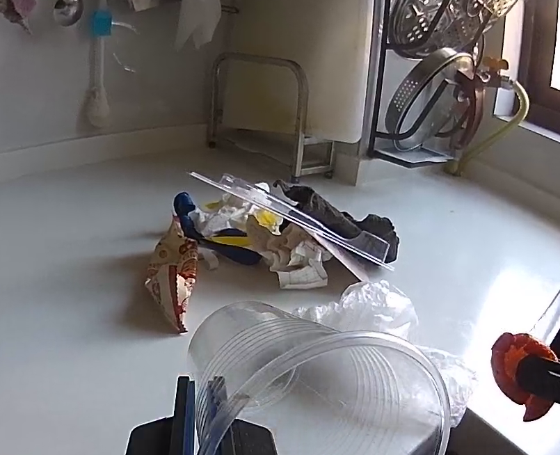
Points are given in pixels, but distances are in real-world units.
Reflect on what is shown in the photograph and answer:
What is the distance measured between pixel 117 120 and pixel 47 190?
17.9 centimetres

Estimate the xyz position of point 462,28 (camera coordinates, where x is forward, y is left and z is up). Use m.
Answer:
(0.562, -0.288, 0.307)

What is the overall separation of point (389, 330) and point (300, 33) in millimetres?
451

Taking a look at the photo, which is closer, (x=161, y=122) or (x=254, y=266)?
(x=254, y=266)

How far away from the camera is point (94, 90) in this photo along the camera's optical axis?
1.875 ft

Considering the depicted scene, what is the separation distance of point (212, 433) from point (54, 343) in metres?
0.209

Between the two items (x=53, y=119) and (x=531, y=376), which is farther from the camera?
(x=53, y=119)

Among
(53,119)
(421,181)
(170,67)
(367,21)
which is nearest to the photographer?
(367,21)

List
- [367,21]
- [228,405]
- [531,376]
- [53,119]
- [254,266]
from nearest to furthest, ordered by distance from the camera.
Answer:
[228,405] < [531,376] < [254,266] < [367,21] < [53,119]

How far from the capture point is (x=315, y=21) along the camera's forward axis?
0.538 m

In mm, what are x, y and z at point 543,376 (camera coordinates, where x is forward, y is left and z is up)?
(176, -137, -67)

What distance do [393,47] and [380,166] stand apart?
7.29 inches

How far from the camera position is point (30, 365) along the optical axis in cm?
22.4

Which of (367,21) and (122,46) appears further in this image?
(122,46)

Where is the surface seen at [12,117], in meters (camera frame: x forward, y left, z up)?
(0.503, 0.366, 0.168)

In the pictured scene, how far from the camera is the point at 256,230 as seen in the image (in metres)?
0.350

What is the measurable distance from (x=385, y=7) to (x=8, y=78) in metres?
0.519

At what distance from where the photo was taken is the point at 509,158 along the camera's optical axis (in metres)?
0.729

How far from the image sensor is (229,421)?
3.60 inches

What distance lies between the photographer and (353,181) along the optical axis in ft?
2.057

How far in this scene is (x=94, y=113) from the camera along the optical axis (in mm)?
581

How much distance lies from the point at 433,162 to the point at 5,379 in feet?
2.005

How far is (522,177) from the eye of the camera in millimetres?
716
